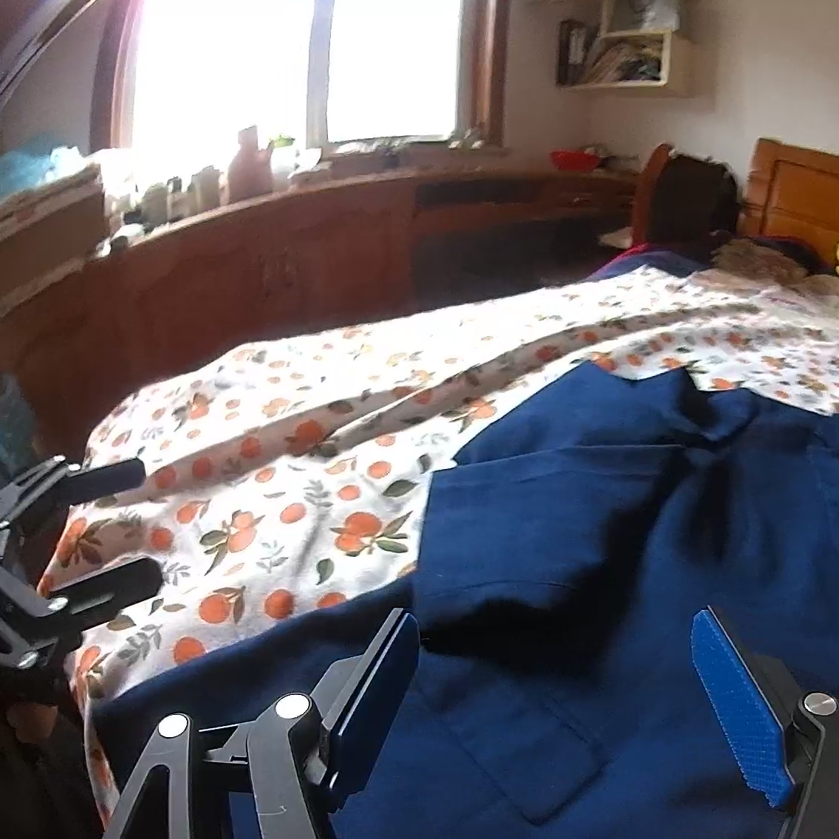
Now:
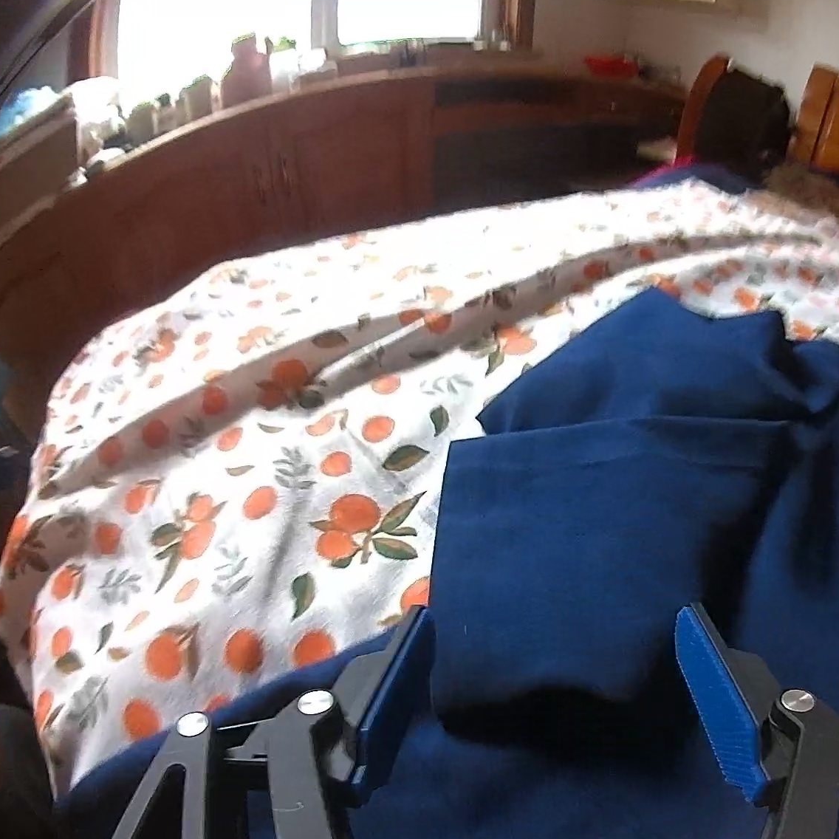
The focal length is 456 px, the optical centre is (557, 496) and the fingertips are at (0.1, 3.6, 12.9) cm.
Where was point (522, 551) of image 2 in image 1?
[479, 532]
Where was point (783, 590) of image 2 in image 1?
[677, 562]
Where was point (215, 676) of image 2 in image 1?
[255, 620]
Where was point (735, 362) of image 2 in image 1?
[646, 409]
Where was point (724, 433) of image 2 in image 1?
[626, 453]
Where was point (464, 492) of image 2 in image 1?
[441, 502]
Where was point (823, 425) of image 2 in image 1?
[720, 449]
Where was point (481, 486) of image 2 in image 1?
[453, 497]
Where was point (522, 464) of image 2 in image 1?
[481, 481]
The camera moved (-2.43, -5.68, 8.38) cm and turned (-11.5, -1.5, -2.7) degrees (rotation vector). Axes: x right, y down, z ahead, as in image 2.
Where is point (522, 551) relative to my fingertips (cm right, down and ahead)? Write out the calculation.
Same point in image 1: (479, 532)
Lens distortion: small
With the camera's turn undone = (479, 532) rotated by (11.5, 1.5, 2.7) degrees = (491, 437)
Shift in y = 437 - 551 = -114 px
Pixels from centre = 437 - 496 = -59 px
Depth = (focal length * move down - pixels from centre * move ahead) / shift = (456 * (-5.68) - (-59) * 8.38) / (-114) = (-2590.08 - (-494.42)) / (-114) = -2095.66 / (-114) = 18.4 cm
Right of the camera = (x - centre x) * depth / focal length = (522 - 557) * 18.4 / 456 = -1.4 cm
Down from the camera = (y - centre y) * depth / focal length = (551 - 496) * 18.4 / 456 = 2.2 cm
From the fingertips = (right, down, depth) - fingertips = (-1.4, 2.2, 18.4) - (0.1, 3.6, 12.9) = (-1.5, -1.4, 5.5) cm
Between the fingers? no
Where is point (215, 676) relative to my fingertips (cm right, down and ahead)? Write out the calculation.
Same point in image 1: (255, 620)
Lens distortion: too large to triangulate
Depth by eye ~ 14.1 cm
Right of the camera ~ -14.5 cm
Down from the camera ~ 7.7 cm
From the fingertips = (right, down, depth) - fingertips = (-14.5, 7.7, 14.1) - (0.1, 3.6, 12.9) = (-14.6, 4.1, 1.2) cm
Between the fingers? no
